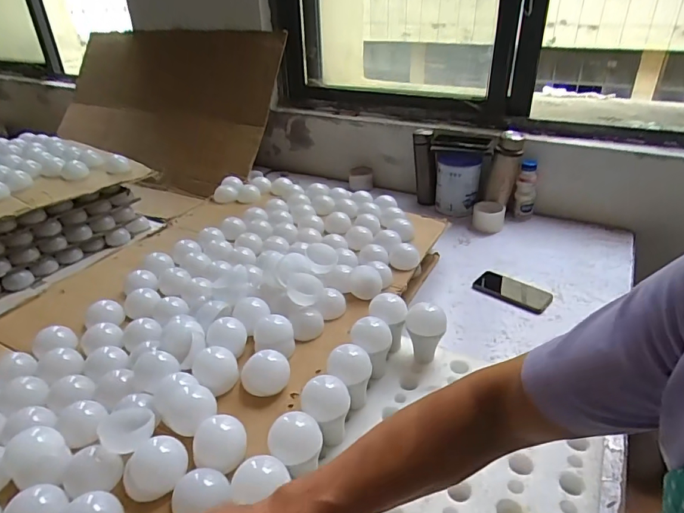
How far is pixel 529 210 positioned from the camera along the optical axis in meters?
1.410

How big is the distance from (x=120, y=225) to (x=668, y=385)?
138.6cm

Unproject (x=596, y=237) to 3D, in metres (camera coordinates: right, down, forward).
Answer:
(0.709, -0.052, 1.287)

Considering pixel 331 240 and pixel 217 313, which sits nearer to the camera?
pixel 217 313

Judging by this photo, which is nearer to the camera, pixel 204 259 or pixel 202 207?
pixel 204 259

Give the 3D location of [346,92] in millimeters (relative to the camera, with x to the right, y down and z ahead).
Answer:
(15, -603, 1697)

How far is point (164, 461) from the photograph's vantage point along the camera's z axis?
565mm

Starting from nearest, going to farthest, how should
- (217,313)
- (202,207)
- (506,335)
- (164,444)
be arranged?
(164,444), (217,313), (506,335), (202,207)

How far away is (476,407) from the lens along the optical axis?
0.406m

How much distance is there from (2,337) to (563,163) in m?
1.441

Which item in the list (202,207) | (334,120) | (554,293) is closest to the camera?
(554,293)

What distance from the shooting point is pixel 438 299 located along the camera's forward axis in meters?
1.080

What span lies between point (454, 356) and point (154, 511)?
0.499m

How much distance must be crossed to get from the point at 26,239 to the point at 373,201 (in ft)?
2.952

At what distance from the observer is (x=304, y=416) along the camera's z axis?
0.581m

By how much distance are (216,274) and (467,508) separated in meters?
0.618

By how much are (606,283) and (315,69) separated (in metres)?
1.215

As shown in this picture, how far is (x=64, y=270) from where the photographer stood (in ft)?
4.118

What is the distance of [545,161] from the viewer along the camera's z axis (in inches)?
53.70

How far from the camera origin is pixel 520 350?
3.025 feet

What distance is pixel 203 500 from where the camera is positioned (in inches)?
21.32

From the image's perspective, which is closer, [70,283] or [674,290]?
[674,290]

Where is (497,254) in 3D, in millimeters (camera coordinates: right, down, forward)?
(421, -6, 1247)
